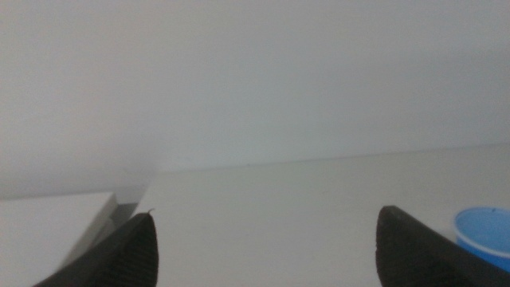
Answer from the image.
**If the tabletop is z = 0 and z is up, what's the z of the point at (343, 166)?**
0 millimeters

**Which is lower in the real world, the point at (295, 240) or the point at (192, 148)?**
The point at (295, 240)

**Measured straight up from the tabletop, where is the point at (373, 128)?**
47 millimeters

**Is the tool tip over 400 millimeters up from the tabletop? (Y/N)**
N

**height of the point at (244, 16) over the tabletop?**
254 millimeters

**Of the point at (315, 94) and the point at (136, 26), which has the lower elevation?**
The point at (315, 94)

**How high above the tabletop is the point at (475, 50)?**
164 millimeters

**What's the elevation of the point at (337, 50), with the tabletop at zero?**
187 millimeters

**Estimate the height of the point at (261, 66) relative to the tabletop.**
175 millimeters

